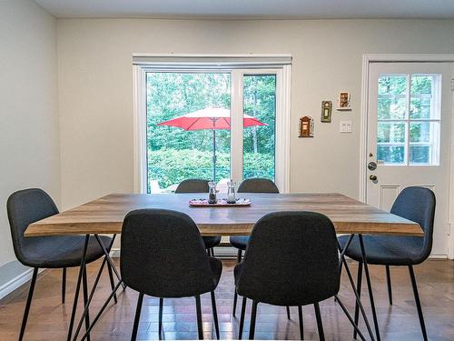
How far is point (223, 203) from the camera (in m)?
1.872
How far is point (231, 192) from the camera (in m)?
1.938
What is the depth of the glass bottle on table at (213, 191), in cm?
192.2
